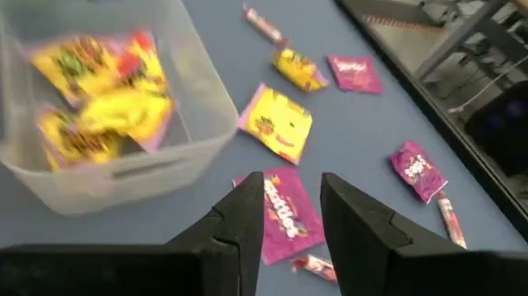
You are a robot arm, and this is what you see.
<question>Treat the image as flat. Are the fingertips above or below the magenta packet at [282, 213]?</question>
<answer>In the image, the fingertips are above the magenta packet at [282, 213].</answer>
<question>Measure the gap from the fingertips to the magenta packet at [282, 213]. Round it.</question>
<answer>The magenta packet at [282, 213] lies roughly 18 cm from the fingertips.</answer>
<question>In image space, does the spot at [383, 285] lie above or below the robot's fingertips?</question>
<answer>The spot at [383, 285] appears below the robot's fingertips in the 2D image.</answer>
